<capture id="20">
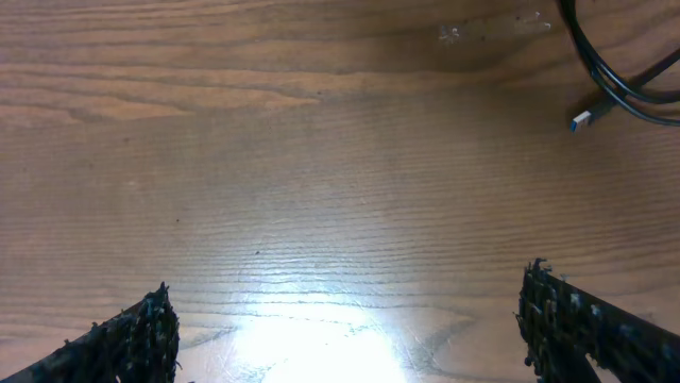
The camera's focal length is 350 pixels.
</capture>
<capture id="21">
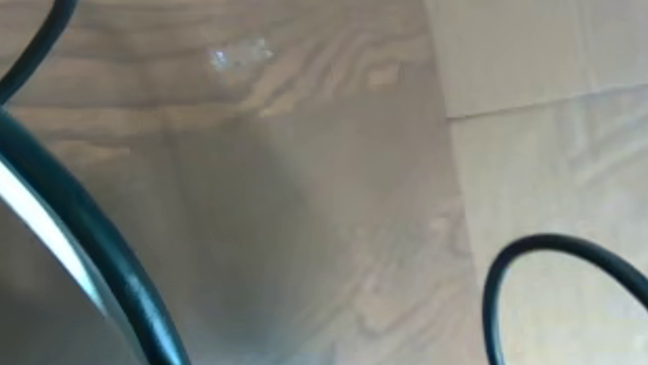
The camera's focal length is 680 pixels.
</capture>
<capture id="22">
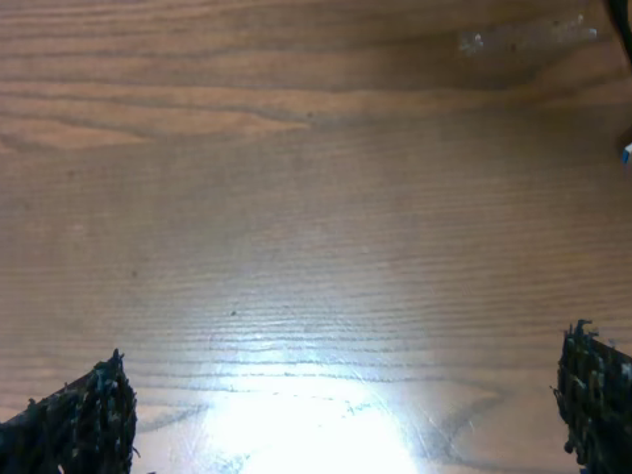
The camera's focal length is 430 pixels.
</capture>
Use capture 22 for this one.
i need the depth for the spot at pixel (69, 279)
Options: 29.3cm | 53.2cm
29.3cm
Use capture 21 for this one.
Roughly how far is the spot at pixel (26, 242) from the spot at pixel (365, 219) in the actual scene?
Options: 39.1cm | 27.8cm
39.1cm
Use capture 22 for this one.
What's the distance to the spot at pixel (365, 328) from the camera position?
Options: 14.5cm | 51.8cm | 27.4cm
27.4cm
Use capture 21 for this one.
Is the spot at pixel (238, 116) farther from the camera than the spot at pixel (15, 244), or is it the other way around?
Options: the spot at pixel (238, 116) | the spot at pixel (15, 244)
the spot at pixel (238, 116)
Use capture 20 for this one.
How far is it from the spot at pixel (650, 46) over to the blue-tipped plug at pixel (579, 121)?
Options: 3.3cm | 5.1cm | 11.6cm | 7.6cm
7.6cm
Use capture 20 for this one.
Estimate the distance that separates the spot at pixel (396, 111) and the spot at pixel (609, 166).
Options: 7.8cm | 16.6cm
16.6cm
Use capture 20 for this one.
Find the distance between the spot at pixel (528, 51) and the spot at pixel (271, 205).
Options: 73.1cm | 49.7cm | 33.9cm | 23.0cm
23.0cm
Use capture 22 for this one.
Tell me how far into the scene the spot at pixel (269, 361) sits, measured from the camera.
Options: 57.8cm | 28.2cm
28.2cm
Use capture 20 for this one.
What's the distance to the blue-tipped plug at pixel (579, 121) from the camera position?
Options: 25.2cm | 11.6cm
25.2cm
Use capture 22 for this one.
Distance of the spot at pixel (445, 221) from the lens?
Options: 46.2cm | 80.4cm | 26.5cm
26.5cm
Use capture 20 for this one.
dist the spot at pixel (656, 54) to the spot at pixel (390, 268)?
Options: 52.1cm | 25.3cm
25.3cm
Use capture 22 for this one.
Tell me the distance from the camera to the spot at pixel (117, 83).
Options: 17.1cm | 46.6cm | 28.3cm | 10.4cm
28.3cm
